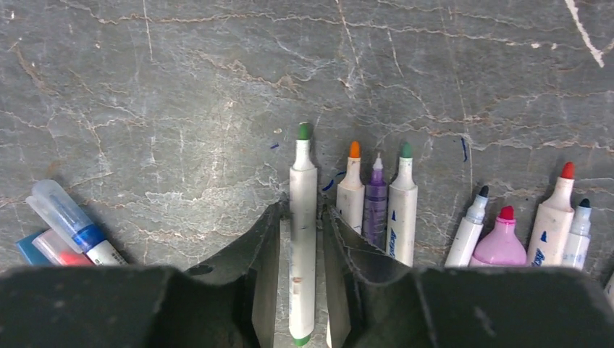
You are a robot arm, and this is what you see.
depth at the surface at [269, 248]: 99 mm
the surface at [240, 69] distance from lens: 143 mm
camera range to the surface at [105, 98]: 152 mm
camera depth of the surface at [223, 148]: 152 mm
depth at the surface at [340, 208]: 145 mm
